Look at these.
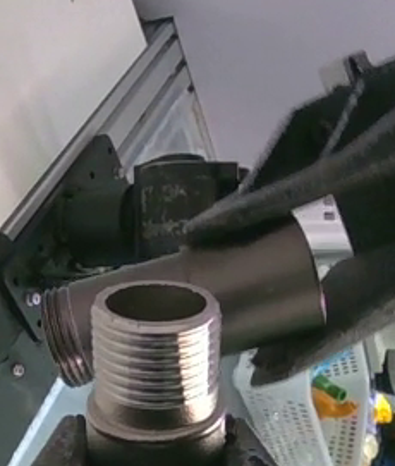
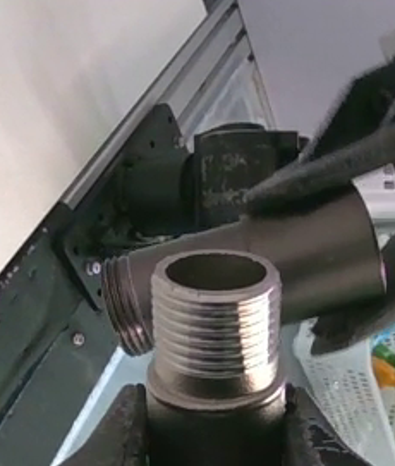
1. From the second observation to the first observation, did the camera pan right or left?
Right
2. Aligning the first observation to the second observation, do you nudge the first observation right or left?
Right
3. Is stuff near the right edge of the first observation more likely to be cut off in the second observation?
Yes
